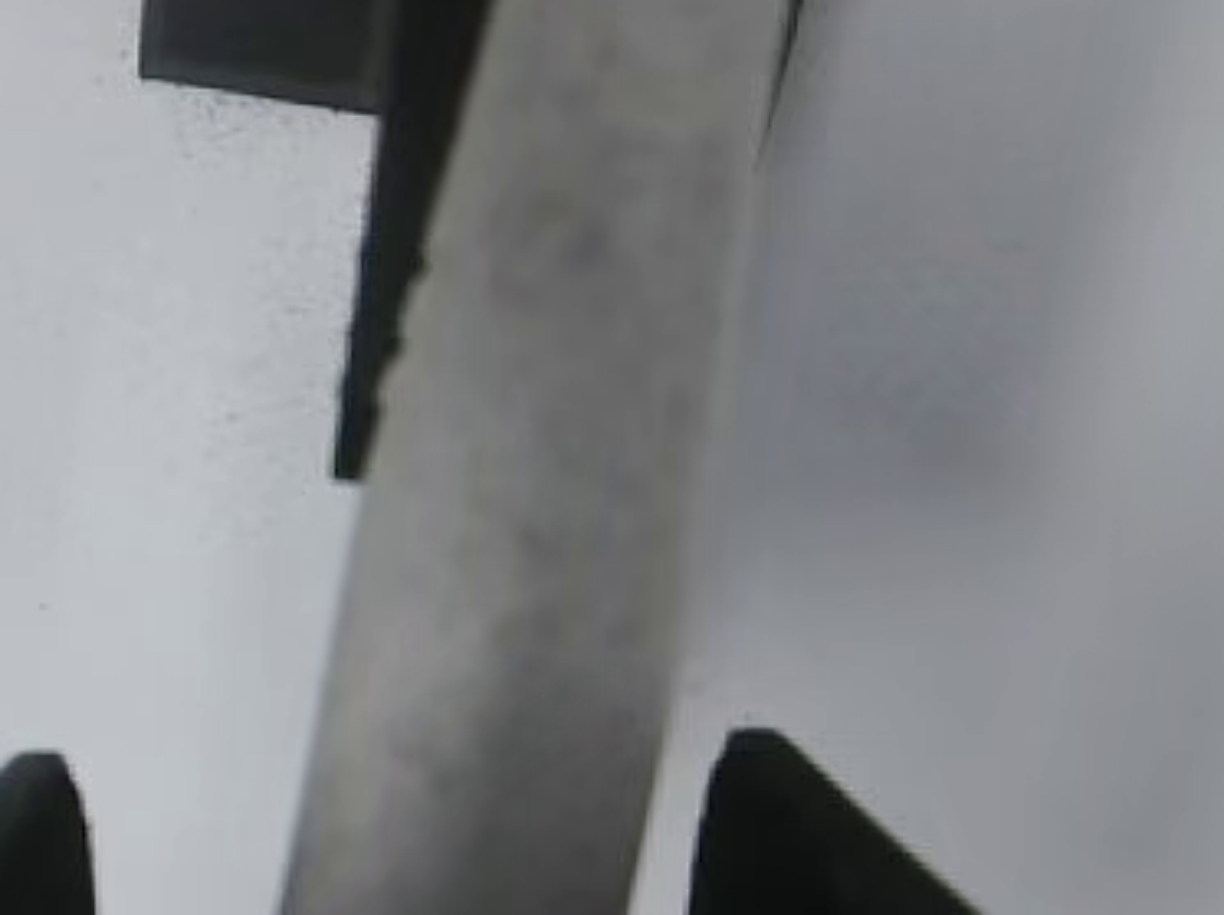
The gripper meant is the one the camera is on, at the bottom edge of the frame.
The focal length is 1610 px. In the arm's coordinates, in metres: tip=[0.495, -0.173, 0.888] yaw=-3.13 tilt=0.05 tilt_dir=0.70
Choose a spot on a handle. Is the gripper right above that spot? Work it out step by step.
Handle: pixel (506, 637)
Going straight down, the gripper lands at: (398, 878)
Error right in the picture ≈ 0.004 m
Error up in the picture ≈ 0.039 m
Picture right, in the arm's axes = (cos(yaw), sin(yaw)) = (cos(-3.13), sin(-3.13)) = (-1.000, -0.012)
Picture up, in the arm's axes = (-sin(yaw), cos(yaw)) = (0.012, -1.000)
Move = error right · picture right + error up · picture up = 0.004 · (-1.000, -0.012) + 0.039 · (0.012, -1.000) = (-0.004, -0.039) m
Goal = tip + move = (0.495, -0.173) + (-0.004, -0.039) = (0.491, -0.212) m
Distance to move = √((-0.004)² + (-0.039)²) = 0.039 m
Lined up (within 0.02 m)? 0.039 ≥ 0.02, so no
